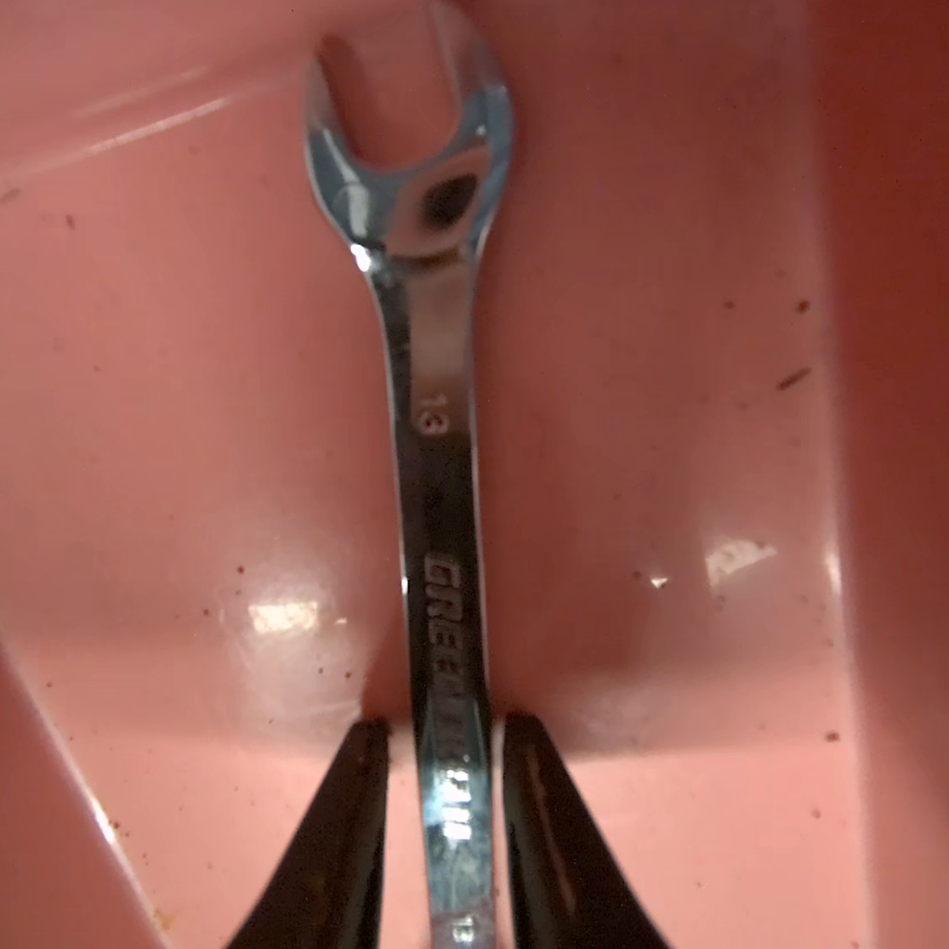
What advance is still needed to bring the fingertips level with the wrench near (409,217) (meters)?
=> 0.013 meters
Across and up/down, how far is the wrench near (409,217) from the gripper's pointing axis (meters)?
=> 0.004 meters to the left; 0.078 meters up
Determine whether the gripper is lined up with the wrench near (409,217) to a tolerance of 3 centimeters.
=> nope
